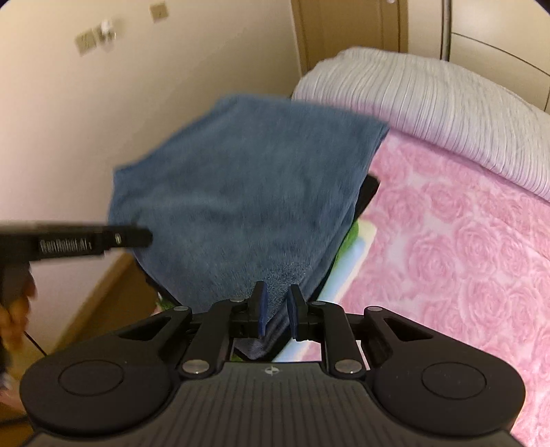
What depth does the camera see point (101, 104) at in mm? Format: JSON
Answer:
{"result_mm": 761}
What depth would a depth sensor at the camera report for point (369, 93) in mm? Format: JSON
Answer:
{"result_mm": 604}
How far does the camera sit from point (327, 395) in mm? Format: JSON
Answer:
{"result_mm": 47}
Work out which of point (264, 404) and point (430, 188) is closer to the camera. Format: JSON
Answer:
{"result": "point (264, 404)"}
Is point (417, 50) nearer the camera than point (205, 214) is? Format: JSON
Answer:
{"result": false}
